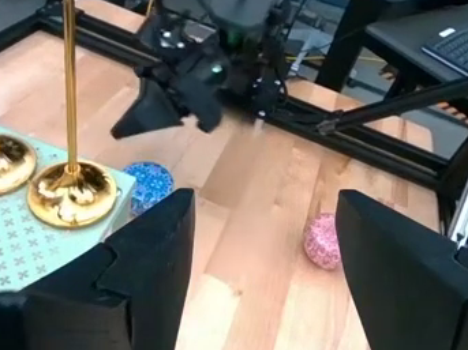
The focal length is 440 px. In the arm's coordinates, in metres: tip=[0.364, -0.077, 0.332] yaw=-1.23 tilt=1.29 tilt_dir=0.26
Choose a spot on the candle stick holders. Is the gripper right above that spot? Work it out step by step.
Candle stick holders: at (71, 194)
Spot straight below the gripper: below the image
Offset right in the image ≈ -0.077 m
Offset up in the image ≈ 0.162 m
Image right, in the arm's axes = (cos(yaw), sin(yaw)) = (cos(-1.23), sin(-1.23)) = (0.334, -0.942)
Image up, in the arm's axes = (-sin(yaw), cos(yaw)) = (0.942, 0.334)
Move = offset right × image right + offset up × image up = -0.077 × (0.334, -0.942) + 0.162 × (0.942, 0.334) = (0.127, 0.127) m
New position = tip + move = (0.364, -0.077) + (0.127, 0.127) = (0.491, 0.050) m
Distance to move = √(0.127² + 0.127²) = 0.180 m
Lined up (within 0.02 m)? 0.180 ≥ 0.02, so no
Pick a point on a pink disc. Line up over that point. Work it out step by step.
Pink disc: at (321, 241)
Spot straight below the gripper: below the image
Offset right in the image ≈ 0.195 m
Offset up in the image ≈ 0.265 m
Image right, in the arm's axes = (cos(yaw), sin(yaw)) = (cos(-1.23), sin(-1.23)) = (0.334, -0.942)
Image up, in the arm's axes = (-sin(yaw), cos(yaw)) = (0.942, 0.334)
Move = offset right × image right + offset up × image up = 0.195 × (0.334, -0.942) + 0.265 × (0.942, 0.334) = (0.315, -0.095) m
New position = tip + move = (0.364, -0.077) + (0.315, -0.095) = (0.679, -0.172) m
Distance to move = √(0.315² + (-0.095)²) = 0.329 m
Lined up to begin with (within 0.02 m)? 0.329 ≥ 0.02, so no
